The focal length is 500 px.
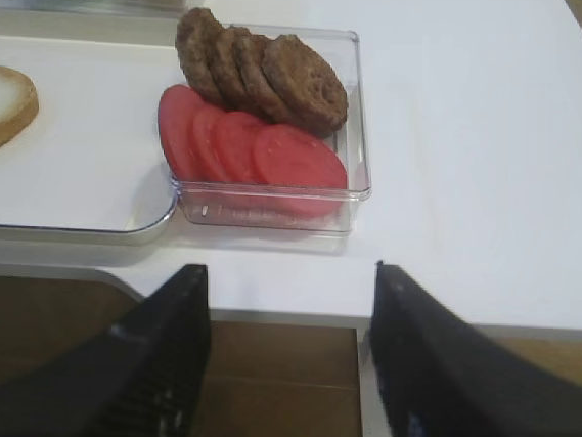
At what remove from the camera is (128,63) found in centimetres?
47.0

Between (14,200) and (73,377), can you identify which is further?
(14,200)

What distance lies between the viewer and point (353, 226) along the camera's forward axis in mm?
368

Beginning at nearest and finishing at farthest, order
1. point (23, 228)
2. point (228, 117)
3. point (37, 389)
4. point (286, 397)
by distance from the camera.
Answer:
1. point (37, 389)
2. point (23, 228)
3. point (228, 117)
4. point (286, 397)

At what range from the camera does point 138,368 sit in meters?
0.072

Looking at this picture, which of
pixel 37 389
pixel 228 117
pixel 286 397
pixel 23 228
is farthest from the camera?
pixel 286 397

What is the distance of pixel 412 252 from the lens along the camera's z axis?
0.357m

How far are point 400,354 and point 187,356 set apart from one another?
0.041 metres

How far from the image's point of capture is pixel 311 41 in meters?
0.433

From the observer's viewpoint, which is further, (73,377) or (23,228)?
(23,228)

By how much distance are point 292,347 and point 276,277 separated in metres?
0.840

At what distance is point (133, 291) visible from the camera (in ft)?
1.089

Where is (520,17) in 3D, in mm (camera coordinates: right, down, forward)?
(260, -228, 561)

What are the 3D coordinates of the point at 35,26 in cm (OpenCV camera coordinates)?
(-24.9, -18.7, 48.5)

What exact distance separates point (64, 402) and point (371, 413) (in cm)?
106.4

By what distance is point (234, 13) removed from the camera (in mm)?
536

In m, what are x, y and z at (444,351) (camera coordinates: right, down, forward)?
(0.024, 0.021, 0.079)

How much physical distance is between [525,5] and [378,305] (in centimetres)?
59.4

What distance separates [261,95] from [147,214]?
0.121 m

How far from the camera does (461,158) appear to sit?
418 millimetres

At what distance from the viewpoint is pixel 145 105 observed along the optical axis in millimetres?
435

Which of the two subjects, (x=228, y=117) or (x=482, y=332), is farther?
(x=228, y=117)

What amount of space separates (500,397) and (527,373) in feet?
0.037
